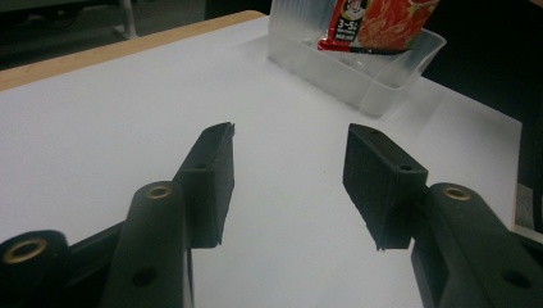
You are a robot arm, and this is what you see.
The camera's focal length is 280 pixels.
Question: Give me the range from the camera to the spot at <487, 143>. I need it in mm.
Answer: approx. 401 mm

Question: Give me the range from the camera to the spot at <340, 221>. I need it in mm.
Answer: approx. 262 mm

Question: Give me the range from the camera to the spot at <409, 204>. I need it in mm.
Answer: approx. 80 mm

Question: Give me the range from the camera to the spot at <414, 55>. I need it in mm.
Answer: approx. 425 mm

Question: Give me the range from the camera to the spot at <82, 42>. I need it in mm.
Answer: approx. 1605 mm

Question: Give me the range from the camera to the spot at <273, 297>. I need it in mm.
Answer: approx. 204 mm

